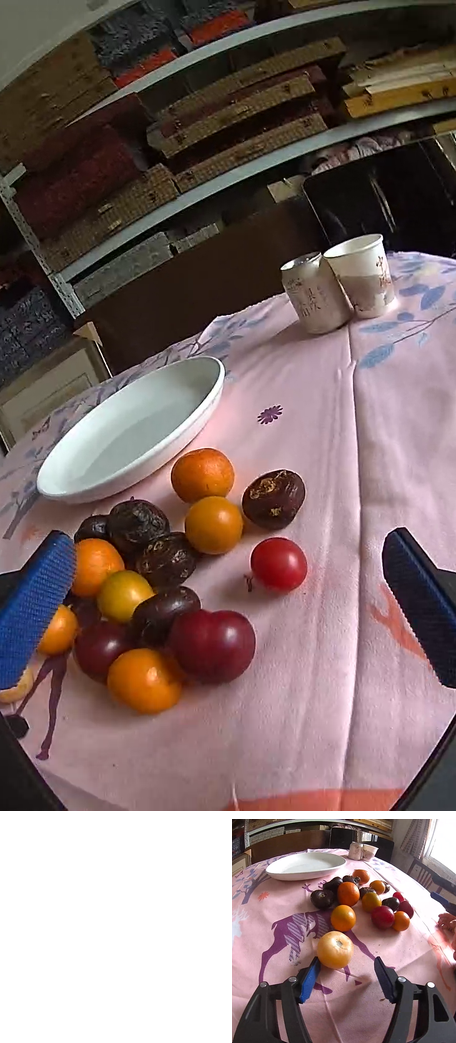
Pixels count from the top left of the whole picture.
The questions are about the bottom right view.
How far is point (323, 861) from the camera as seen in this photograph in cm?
33.5

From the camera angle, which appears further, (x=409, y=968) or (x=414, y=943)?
(x=414, y=943)

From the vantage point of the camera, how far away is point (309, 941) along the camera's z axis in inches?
5.54

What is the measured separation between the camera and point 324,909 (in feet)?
0.598

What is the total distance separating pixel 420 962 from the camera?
13.7 cm

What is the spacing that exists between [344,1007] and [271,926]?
0.157 meters

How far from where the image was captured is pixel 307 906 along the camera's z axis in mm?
181

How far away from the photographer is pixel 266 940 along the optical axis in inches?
5.07

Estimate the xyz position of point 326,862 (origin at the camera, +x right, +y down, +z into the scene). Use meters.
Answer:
(-0.067, -0.252, 0.329)

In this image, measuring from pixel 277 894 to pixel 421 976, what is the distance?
31.6 centimetres

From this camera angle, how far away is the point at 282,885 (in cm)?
21.4

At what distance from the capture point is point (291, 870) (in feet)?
0.898

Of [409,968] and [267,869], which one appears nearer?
[409,968]

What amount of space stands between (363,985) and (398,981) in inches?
2.16

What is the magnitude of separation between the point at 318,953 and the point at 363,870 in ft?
0.758

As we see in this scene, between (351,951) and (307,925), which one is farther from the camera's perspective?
(307,925)

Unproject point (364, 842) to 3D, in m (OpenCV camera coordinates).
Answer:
(0.463, -2.080, 1.814)
